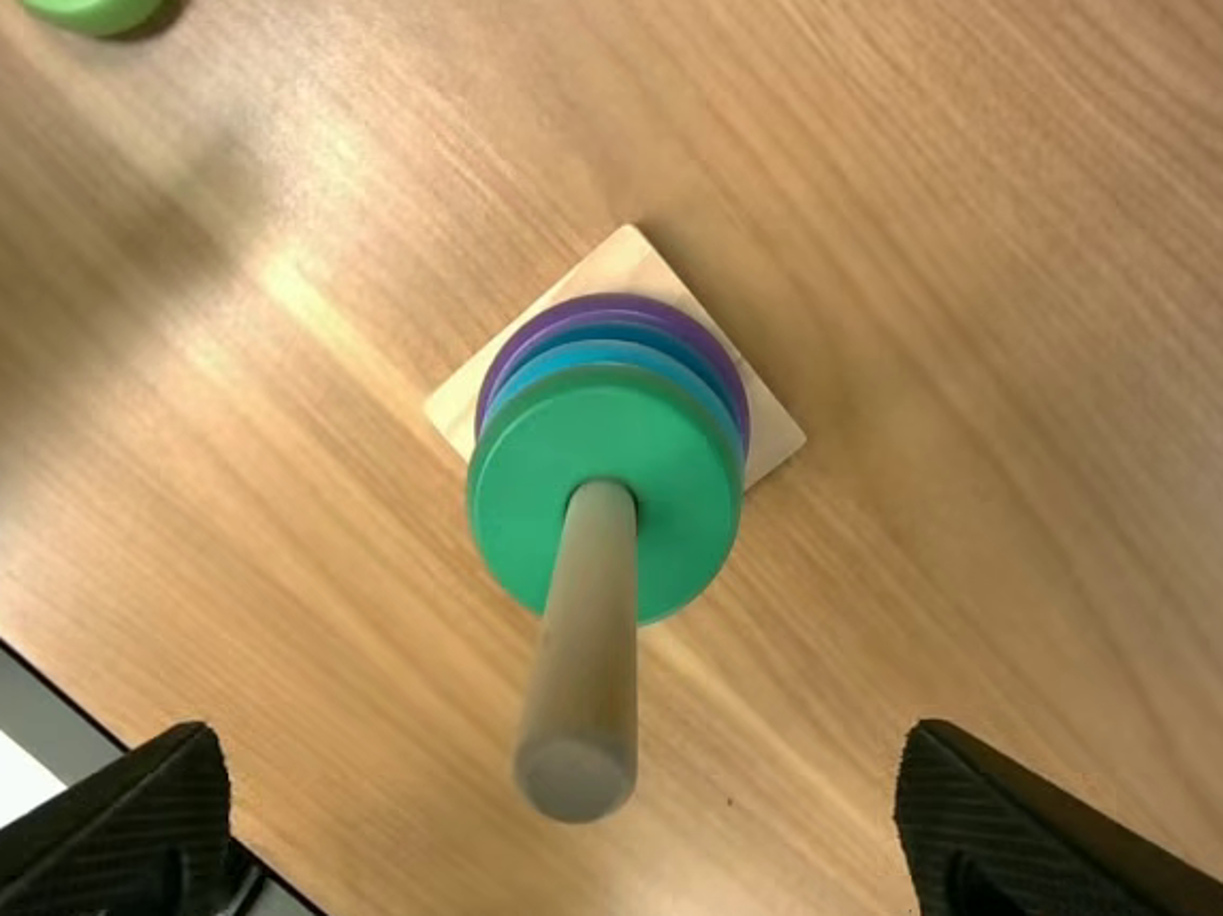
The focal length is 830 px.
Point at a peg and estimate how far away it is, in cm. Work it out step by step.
Location: (579, 680)
Edge pixels: (536, 652), (637, 652)
Size in the image = 637 − 536 = 101 px
Real size ≈ 1.3 cm
Distance from the camera = focal length × real size ÷ size in the image = 830 × 1.3 ÷ 101 = 10.7 cm
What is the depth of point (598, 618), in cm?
11.4
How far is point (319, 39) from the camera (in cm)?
24.2
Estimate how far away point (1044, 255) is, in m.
0.244
